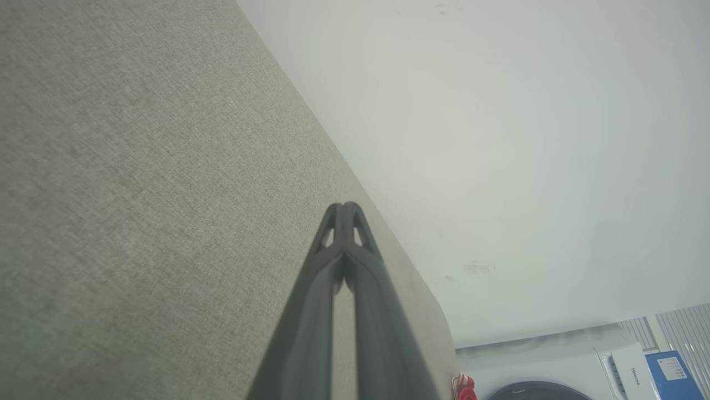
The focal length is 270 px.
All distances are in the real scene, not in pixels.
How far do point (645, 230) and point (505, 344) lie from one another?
0.67 m

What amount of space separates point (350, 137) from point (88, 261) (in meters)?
0.56

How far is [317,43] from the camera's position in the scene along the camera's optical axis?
534 mm

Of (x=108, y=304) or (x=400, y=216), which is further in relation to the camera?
(x=400, y=216)

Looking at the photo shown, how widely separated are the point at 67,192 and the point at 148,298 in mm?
64

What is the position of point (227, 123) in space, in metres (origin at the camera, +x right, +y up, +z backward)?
(-0.108, 0.056, -0.232)

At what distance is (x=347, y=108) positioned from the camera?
603 millimetres

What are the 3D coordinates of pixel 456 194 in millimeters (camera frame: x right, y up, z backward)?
(269, -13, -706)

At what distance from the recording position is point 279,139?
29.4cm

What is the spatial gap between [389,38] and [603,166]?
595 millimetres

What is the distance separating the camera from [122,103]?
0.521 feet

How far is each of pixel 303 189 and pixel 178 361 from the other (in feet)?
0.61

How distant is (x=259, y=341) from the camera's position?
7.20 inches

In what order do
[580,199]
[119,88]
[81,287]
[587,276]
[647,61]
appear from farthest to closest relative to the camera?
[587,276] → [580,199] → [647,61] → [119,88] → [81,287]

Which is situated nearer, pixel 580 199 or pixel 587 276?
pixel 580 199

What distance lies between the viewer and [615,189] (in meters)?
0.66

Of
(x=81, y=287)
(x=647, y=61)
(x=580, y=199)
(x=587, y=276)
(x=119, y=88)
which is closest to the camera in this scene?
(x=81, y=287)

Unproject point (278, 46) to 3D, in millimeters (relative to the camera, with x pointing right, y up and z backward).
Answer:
(-150, 287, -543)

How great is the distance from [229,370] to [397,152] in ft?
1.84

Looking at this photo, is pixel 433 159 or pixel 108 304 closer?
pixel 108 304

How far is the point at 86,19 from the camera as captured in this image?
0.16 meters

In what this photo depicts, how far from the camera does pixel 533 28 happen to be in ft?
1.61

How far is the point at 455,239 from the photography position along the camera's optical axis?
31.29 inches
